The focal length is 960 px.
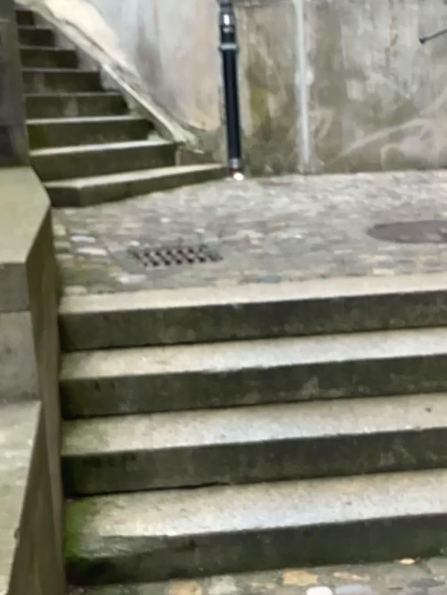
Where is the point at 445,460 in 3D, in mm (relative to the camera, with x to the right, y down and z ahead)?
(710, 521, 3019)

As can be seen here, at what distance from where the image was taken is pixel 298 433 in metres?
3.12

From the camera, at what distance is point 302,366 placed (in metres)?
3.36

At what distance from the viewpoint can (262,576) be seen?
2.71 m

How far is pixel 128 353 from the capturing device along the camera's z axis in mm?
3411

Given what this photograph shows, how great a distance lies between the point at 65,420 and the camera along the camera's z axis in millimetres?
3186

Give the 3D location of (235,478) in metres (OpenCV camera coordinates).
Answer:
(0.04, 0.57, 2.98)

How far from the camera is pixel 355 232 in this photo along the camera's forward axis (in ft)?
14.8

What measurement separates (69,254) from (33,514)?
8.22 feet

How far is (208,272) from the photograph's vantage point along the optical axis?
4.00 metres

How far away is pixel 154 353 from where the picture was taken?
341 cm

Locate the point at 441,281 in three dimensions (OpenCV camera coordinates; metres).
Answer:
(0.85, -0.06, 3.71)

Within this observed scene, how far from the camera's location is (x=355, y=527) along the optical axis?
282 cm
